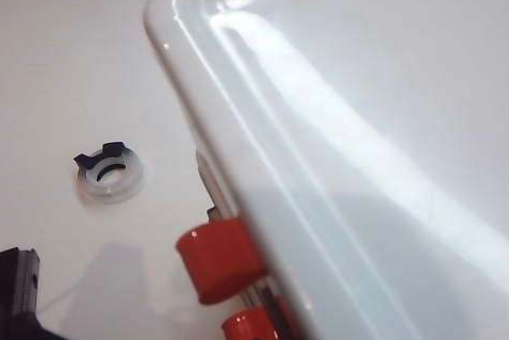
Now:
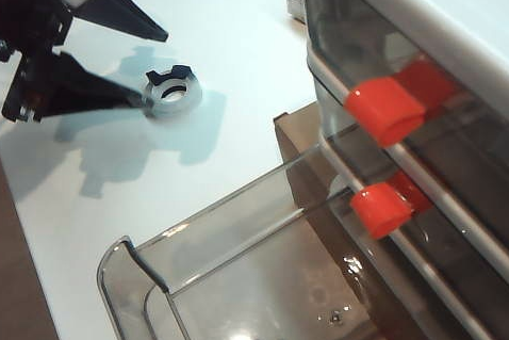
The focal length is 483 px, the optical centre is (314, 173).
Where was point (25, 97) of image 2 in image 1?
moved
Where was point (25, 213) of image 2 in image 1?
out of view
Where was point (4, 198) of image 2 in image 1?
out of view
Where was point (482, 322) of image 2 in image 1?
out of view
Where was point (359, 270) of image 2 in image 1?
out of view
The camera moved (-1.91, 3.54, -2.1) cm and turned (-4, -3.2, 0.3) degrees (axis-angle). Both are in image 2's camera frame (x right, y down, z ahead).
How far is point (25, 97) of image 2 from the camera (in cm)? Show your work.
In image 1: it moved, so can't triangulate
Depth ≈ 32.8 cm
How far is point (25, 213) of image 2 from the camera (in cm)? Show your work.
In image 1: out of view, so can't triangulate
Depth ≈ 38.2 cm
